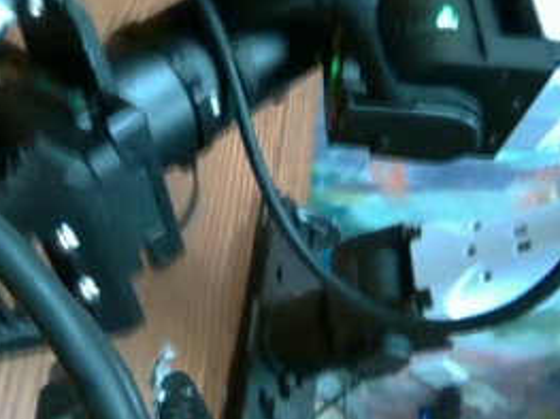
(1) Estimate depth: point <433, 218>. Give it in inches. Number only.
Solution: 50.6
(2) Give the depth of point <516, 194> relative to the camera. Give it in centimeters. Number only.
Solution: 123.3
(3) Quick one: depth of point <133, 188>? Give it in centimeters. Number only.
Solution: 20.8
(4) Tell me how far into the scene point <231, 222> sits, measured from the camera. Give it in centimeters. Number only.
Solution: 62.0
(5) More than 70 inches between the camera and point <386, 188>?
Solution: No.
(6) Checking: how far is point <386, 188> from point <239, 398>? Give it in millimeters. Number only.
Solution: 789
